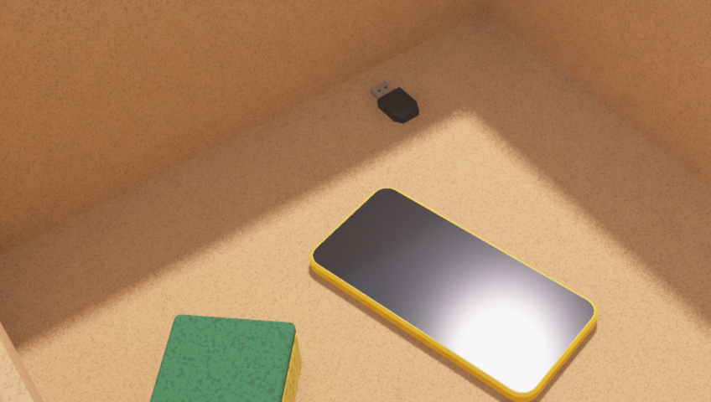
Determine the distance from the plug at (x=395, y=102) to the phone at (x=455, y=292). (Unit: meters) approximately 0.153 meters
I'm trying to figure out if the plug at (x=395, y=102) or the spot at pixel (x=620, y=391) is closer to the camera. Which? the spot at pixel (x=620, y=391)
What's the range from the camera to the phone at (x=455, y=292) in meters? approximately 0.564 meters
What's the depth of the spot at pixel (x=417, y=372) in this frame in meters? approximately 0.543 meters
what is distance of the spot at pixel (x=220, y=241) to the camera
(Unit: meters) approximately 0.610 meters
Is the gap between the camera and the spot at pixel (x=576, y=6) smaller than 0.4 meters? nope
